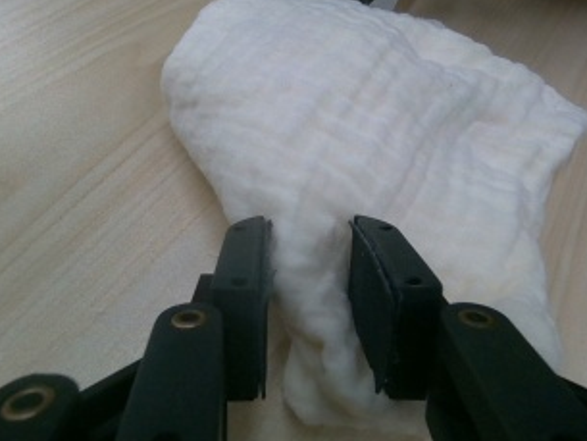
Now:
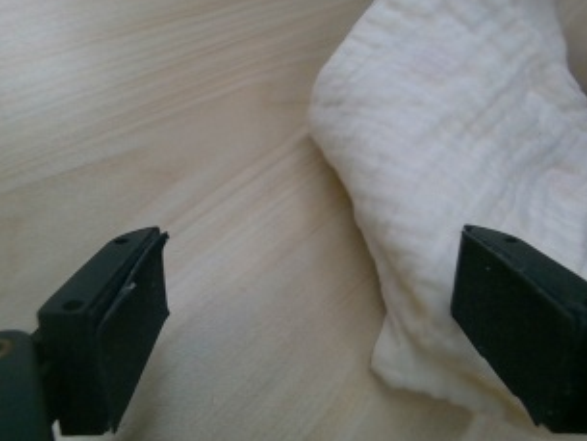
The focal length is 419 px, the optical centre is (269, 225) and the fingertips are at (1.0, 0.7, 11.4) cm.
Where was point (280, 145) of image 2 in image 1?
[148, 121]
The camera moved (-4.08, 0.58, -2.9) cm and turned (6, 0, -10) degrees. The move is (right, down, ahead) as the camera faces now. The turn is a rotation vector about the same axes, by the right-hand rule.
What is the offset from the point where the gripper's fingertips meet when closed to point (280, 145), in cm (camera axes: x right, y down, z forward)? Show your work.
In image 1: (148, 121)
Lens distortion: small
With the camera's turn undone = (148, 121) rotated by (-6, 0, 10) degrees = (166, 148)
Disparity in x = 166 − 280 = -114 px
Pixels from centre = 166 − 269 = -103 px
Depth = (focal length × move right − pixels from centre × move ahead) ÷ disparity = (419 × (-4.08) − (-103) × (-2.9)) ÷ (-114) = (-1709.52 − 298.7) ÷ (-114) = -2008.22 ÷ (-114) = 17.6 cm
Right of the camera = (x − centre x) × depth ÷ focal length = (280 − 269) × 17.6 ÷ 419 = 0.5 cm
Down from the camera = (y − centre y) × depth ÷ focal length = (145 − 225) × 17.6 ÷ 419 = -3.4 cm
Offset = (right, down, depth) − fingertips = (0.5, -3.4, 17.6) − (1.0, 0.7, 11.4) = (-0.5, -4.1, 6.2) cm
If I closed now, would that point be between the fingertips? no
